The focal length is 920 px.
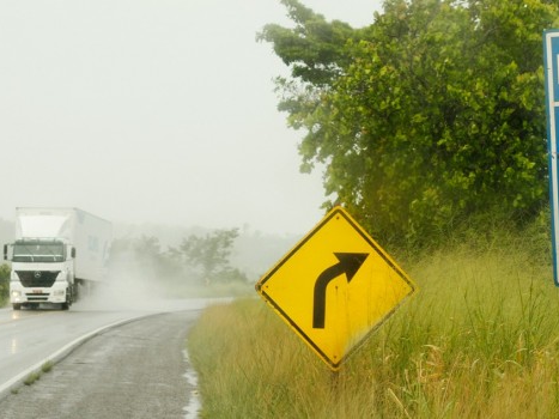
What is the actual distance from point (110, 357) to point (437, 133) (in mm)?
9173

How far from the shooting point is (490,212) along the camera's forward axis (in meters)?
18.8

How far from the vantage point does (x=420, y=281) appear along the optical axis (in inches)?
406

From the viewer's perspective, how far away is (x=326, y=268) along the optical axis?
23.8 feet

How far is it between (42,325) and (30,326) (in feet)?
2.30

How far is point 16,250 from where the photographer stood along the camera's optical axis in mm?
33644

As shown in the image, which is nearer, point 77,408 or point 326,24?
point 77,408

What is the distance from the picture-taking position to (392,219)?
21.5 meters

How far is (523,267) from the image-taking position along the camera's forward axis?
10553 mm

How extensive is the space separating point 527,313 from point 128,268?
56378 mm

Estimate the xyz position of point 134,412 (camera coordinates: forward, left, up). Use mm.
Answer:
(9598, 1510, -2116)

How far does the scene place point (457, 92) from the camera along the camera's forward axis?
19825mm

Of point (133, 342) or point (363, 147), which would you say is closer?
point (133, 342)

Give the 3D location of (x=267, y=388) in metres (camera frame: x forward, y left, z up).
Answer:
(8.23, 0.11, -1.60)

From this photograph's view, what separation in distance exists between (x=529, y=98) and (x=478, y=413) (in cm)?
1560

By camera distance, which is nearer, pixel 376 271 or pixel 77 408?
pixel 376 271

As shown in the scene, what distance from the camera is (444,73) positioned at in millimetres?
20547

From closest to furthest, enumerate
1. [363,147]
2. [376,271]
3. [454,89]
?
[376,271] < [454,89] < [363,147]

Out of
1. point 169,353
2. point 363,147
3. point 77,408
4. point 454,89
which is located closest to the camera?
point 77,408

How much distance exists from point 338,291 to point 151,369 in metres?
7.30

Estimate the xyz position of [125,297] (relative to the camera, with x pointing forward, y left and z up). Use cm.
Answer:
(5668, 950, -542)

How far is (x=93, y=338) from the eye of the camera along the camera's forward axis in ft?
65.4

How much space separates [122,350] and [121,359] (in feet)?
6.26
